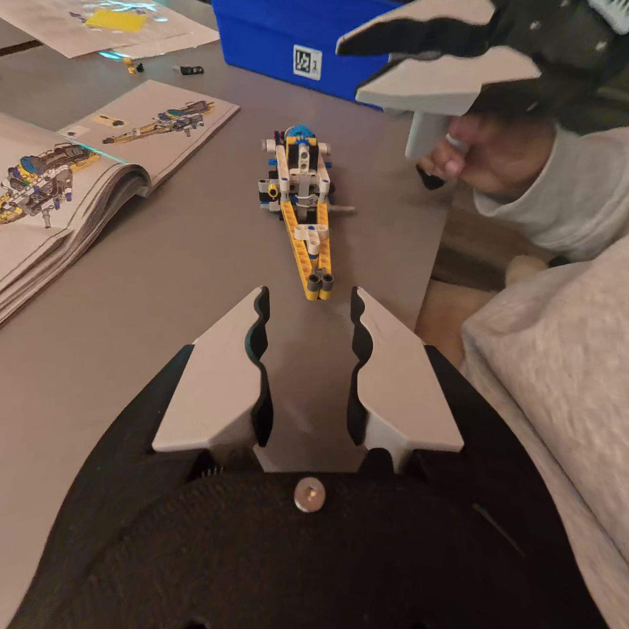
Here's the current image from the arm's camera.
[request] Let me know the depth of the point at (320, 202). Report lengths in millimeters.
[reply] 213 mm
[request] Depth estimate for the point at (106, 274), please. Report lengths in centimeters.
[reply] 19.6 cm
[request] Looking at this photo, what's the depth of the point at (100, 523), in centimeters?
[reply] 4.9 cm
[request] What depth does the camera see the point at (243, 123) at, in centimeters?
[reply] 32.4 cm
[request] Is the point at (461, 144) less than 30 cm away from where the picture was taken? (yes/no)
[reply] yes
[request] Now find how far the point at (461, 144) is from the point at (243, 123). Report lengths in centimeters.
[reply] 25.4 cm
